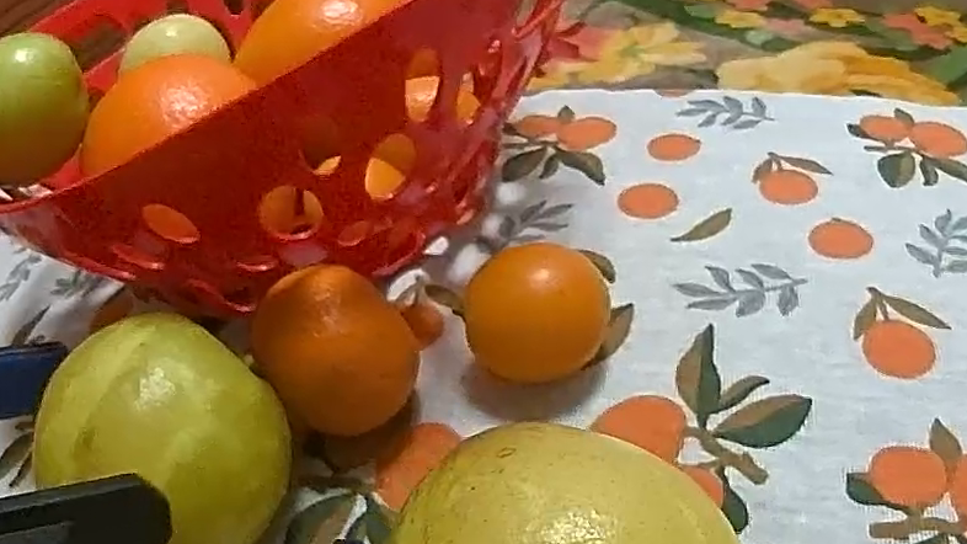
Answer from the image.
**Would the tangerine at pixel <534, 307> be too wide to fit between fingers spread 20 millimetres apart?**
Yes.

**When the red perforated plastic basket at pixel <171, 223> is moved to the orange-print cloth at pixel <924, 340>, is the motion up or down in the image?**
Down.

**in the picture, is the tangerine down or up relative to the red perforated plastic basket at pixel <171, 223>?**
Down.

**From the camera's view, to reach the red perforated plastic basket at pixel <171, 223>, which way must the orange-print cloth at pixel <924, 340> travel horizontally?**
Left.

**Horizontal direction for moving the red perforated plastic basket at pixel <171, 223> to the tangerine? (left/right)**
Right.

